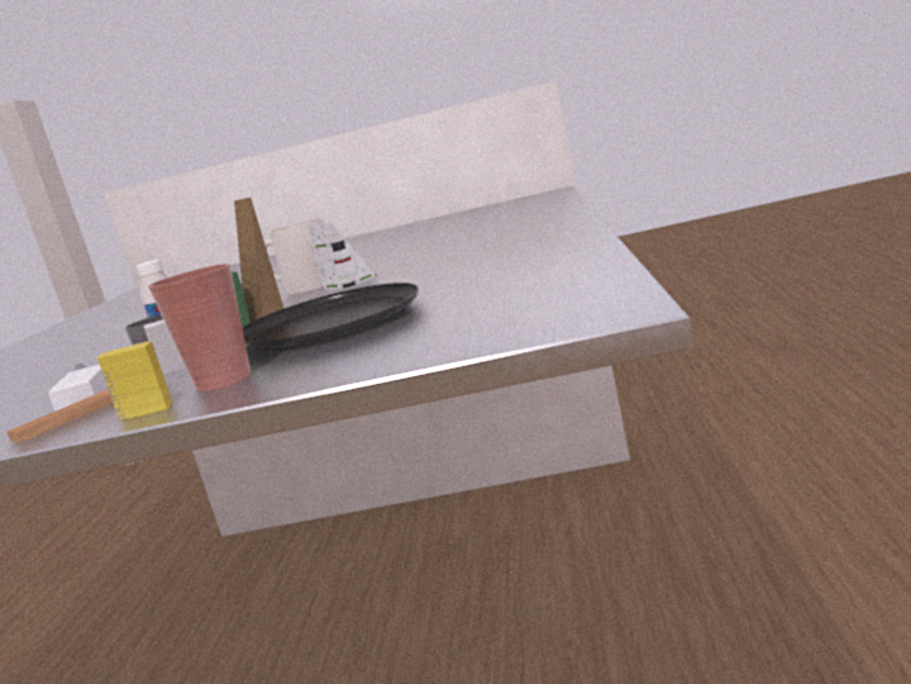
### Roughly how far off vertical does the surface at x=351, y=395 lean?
0 deg.

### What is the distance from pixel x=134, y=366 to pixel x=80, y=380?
6.3 in.

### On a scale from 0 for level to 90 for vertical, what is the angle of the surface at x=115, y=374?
90 deg.

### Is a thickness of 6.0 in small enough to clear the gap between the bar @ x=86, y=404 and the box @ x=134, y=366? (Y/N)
N.

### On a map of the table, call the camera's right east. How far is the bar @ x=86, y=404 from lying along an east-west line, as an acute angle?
52 deg.

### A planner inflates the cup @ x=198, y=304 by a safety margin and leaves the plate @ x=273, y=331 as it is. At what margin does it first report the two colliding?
1.7 in.

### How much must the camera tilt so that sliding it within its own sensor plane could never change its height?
76 deg.

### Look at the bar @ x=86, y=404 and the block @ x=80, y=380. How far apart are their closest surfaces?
0.2 in.

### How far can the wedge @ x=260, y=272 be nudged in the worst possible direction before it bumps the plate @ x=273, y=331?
1.6 in.

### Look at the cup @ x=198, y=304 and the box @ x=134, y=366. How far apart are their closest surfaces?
1.0 in.

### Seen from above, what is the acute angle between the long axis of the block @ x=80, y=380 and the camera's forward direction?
9 deg.

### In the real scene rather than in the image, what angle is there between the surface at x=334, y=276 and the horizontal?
90 deg.

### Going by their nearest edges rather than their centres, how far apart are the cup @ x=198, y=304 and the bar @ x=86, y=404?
3.6 in.

